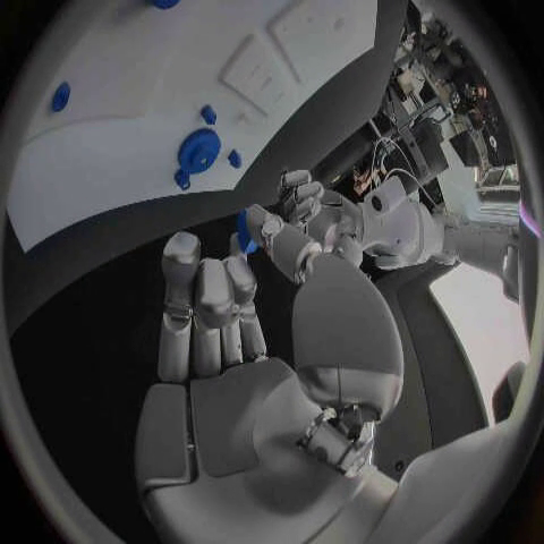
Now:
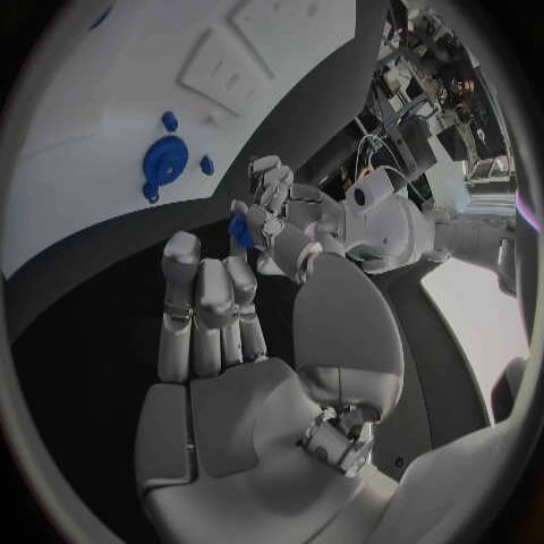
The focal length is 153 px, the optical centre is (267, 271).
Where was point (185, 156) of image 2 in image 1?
[218, 149]
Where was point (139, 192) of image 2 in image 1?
[173, 178]
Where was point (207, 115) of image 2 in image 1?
[241, 112]
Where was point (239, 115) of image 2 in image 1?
[268, 114]
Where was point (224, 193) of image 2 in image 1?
[248, 188]
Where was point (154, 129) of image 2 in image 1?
[193, 121]
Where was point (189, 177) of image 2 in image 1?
[218, 168]
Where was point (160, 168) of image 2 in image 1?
[195, 157]
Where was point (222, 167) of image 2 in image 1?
[248, 161]
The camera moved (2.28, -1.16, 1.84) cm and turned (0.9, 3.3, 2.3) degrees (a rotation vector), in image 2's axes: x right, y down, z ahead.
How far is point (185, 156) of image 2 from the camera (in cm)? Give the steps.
Match in image 1: (218, 149)
Lens distortion: too large to triangulate
Depth by eye ≈ 15.9 cm
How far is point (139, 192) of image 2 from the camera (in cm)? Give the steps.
Match in image 1: (173, 178)
Lens distortion: too large to triangulate
Depth by eye ≈ 15.5 cm
